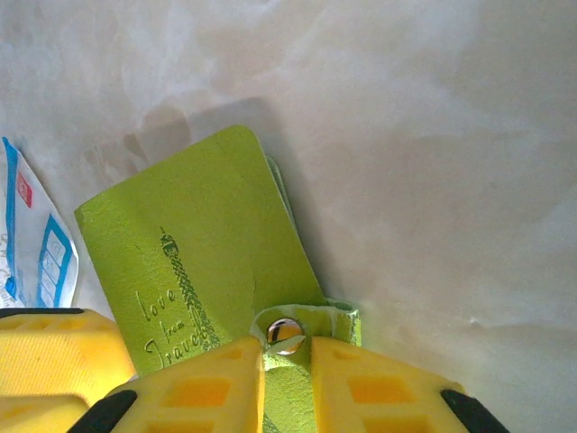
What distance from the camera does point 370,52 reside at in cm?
6.8

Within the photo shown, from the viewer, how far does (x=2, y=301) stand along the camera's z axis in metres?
0.33

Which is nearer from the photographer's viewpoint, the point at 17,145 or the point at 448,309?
the point at 448,309

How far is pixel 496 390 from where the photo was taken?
0.238ft

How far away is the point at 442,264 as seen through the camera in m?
0.07

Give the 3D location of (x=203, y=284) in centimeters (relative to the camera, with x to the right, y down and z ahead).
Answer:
(-2.3, 1.7, 9.6)

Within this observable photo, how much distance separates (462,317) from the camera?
2.85 inches

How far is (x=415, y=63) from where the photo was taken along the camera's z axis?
0.210 feet

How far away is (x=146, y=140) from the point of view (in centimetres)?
12.3

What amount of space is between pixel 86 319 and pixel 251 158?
0.11 m

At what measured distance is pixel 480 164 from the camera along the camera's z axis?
6.2 cm

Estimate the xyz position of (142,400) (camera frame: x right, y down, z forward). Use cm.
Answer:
(-2.5, 3.1, 6.0)

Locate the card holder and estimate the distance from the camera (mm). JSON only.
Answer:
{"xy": [189, 244], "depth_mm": 94}

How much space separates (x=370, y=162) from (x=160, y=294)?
70 mm

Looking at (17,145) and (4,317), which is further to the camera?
(17,145)

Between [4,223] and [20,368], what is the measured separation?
0.17 metres

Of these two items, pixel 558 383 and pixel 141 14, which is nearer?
pixel 558 383

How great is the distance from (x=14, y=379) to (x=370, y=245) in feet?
0.46
